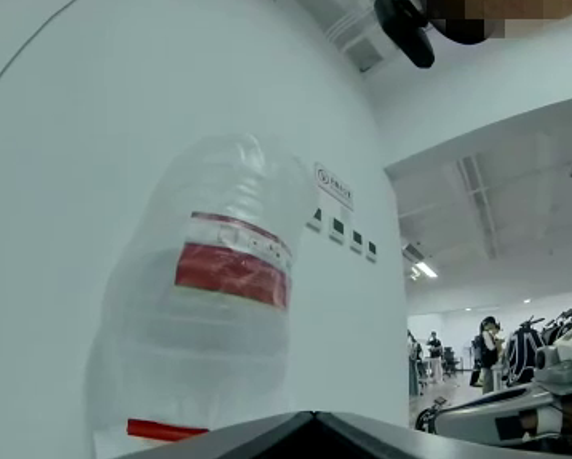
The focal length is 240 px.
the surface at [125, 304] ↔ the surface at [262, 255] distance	19.5 cm
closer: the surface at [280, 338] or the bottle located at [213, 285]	The bottle located at [213, 285]
